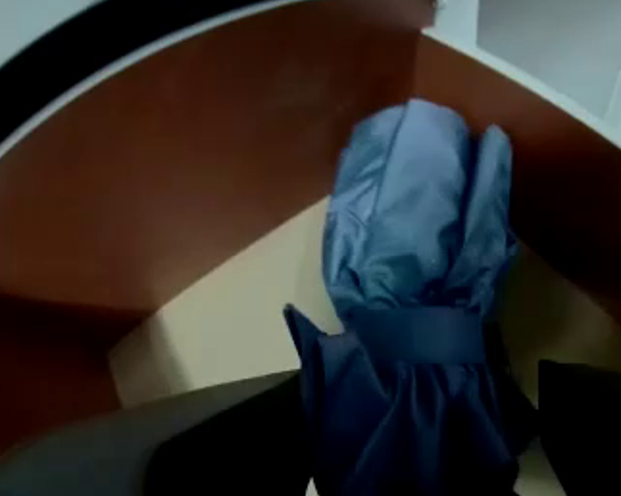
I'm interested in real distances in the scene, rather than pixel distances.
- How far are pixel (600, 79) and pixel (243, 89) from each other?
- Roughly 64.0 cm in a straight line.
- Camera-to-pixel (206, 216) range?
- 17.6 cm.
- Depth to pixel (616, 87), please.
- Roughly 30.8 cm.
